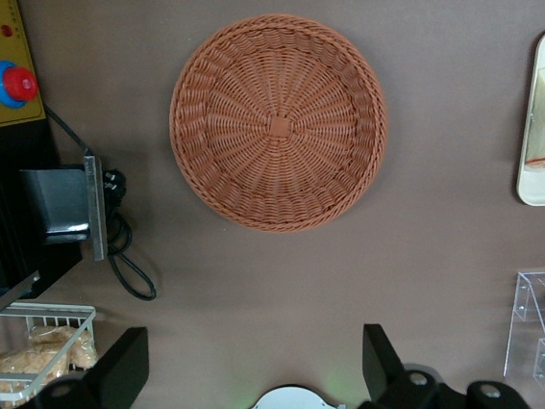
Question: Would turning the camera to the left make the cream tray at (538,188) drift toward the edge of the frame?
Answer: yes

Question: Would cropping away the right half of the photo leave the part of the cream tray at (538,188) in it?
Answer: no

